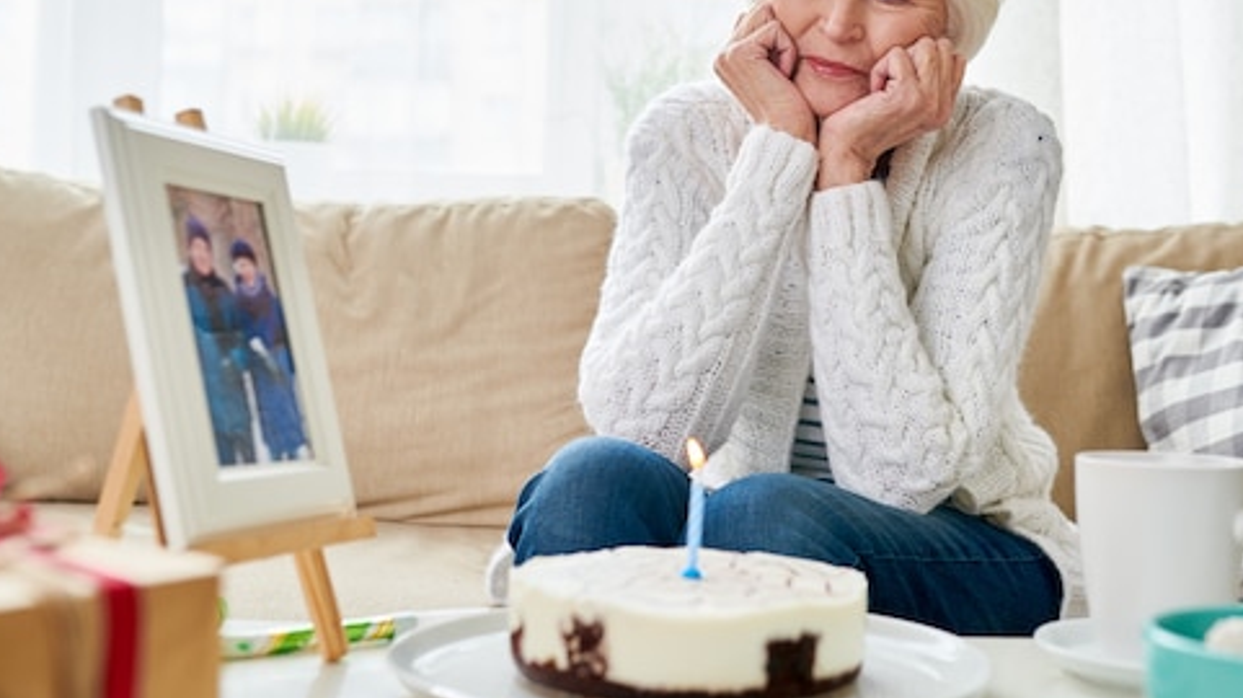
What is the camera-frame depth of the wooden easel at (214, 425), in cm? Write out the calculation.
Edge pixels: (125, 96), (338, 659)
True size across the line of sight ≈ 31.9 cm
Apparent size = √((338 − 125)² + (659 − 96)²) = 602 px
Focal length ≈ 1680 px
Distance from the camera = focal length × true size ÷ apparent size = 1680 × 31.9 ÷ 602 = 89.0 cm
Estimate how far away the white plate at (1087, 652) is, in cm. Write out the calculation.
Edge pixels: (1046, 624), (1140, 689)
True size across the line of sight ≈ 6.6 cm
Apparent size = √((1140 − 1046)² + (689 − 624)²) = 114 px
Distance from the camera = focal length × true size ÷ apparent size = 1680 × 6.6 ÷ 114 = 97.3 cm
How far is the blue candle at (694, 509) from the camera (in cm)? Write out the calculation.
Edge pixels: (696, 439), (692, 581)
True size across the line of sight ≈ 7.6 cm
Apparent size = √((696 − 692)² + (581 − 439)²) = 142 px
Distance from the camera = focal length × true size ÷ apparent size = 1680 × 7.6 ÷ 142 = 89.9 cm
